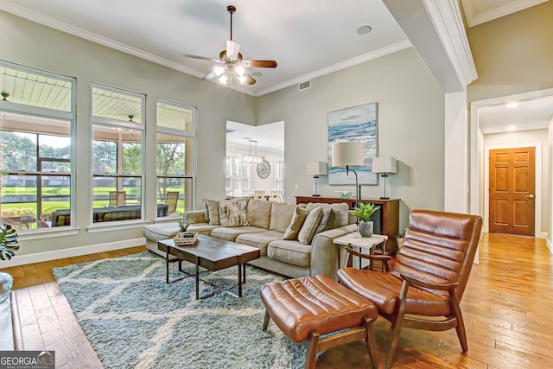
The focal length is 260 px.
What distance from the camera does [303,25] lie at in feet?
12.9

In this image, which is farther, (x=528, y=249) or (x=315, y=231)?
(x=528, y=249)

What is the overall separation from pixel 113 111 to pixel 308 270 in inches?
168

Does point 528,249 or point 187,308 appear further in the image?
point 528,249

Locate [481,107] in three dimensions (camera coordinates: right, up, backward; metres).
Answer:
(2.96, 1.11, -3.79)

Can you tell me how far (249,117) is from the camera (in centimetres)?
675

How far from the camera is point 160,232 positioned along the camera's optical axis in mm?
3828

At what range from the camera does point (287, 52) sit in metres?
4.74

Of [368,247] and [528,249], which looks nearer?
[368,247]

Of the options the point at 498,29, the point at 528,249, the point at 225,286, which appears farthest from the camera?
the point at 528,249

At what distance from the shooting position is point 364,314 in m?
1.64

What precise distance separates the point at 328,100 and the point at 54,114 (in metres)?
4.72

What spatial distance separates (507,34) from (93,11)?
224 inches

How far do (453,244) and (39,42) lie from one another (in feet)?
18.8

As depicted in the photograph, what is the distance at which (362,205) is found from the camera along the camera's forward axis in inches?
106

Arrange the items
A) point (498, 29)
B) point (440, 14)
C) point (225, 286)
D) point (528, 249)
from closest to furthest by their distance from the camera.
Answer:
1. point (440, 14)
2. point (225, 286)
3. point (498, 29)
4. point (528, 249)

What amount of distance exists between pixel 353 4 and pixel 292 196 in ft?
12.1

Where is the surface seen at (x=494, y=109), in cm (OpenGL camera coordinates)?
(371, 128, -447)

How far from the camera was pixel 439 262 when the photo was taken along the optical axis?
6.74 ft

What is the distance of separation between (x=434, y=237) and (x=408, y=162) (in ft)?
8.30

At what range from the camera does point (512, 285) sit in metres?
3.05

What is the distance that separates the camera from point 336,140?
5.22 meters

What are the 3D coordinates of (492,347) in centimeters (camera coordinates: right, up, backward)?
(156, -118, -189)
